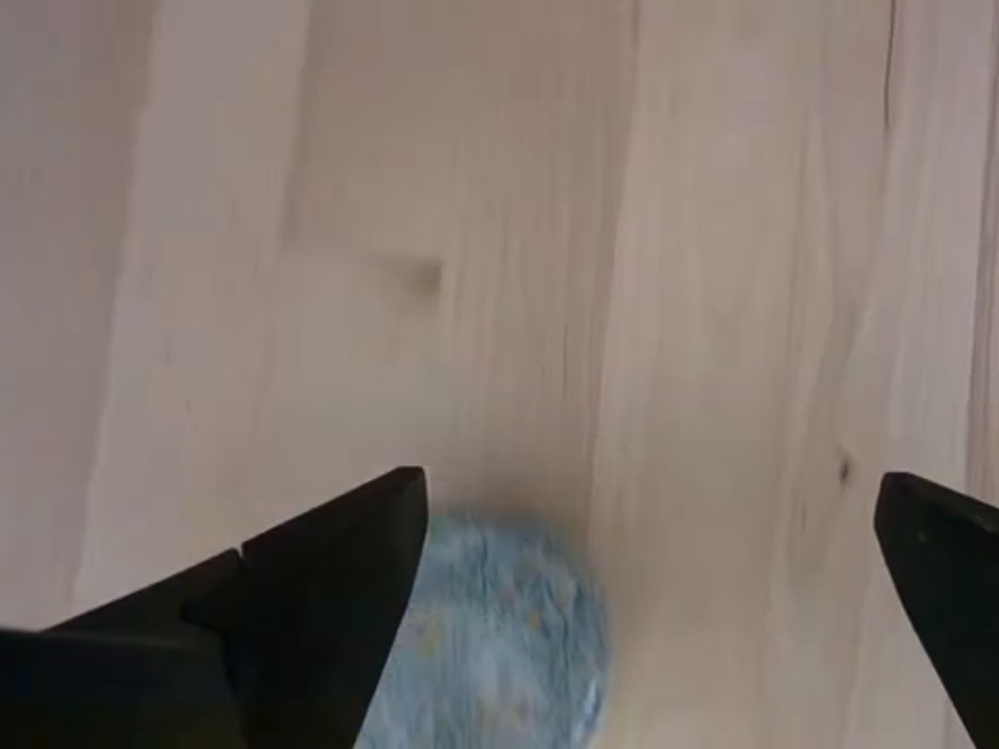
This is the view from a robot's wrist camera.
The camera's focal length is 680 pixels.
How far is the blue disc from where the fingertips are?
Answer:
Approximately 6.1 cm.
